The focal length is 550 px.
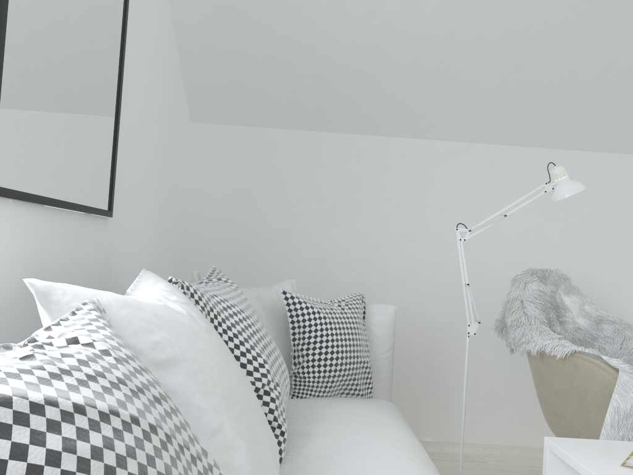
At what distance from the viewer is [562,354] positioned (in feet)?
6.28

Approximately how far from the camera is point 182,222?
2919 millimetres

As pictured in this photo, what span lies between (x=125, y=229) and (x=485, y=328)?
6.43 feet

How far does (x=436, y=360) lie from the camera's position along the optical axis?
2.96 m

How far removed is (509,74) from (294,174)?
1175 mm

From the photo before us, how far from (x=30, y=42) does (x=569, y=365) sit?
6.23 ft

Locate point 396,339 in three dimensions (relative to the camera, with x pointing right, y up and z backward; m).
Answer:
(0.43, -0.55, -2.96)

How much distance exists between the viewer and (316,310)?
197 centimetres

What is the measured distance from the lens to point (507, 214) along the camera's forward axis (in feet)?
7.05

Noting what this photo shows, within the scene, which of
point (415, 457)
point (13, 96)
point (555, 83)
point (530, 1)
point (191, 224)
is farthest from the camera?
point (191, 224)

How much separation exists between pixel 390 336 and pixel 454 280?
85 centimetres

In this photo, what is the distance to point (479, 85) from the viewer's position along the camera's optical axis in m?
2.67

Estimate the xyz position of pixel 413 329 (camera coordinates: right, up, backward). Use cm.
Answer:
(52, -50, -296)

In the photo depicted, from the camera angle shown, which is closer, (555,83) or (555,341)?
(555,341)

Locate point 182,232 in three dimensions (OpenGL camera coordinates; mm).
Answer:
(-716, 28, -2935)

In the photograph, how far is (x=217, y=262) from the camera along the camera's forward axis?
2935 mm

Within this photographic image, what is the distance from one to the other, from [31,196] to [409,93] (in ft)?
6.40

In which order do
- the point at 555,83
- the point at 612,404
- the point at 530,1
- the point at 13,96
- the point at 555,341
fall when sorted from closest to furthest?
the point at 13,96, the point at 612,404, the point at 555,341, the point at 530,1, the point at 555,83

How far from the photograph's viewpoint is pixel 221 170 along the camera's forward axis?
9.68 ft

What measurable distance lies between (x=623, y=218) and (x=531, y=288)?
105 cm

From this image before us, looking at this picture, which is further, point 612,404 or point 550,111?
point 550,111

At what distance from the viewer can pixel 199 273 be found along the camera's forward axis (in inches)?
69.4

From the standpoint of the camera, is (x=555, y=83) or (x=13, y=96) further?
(x=555, y=83)
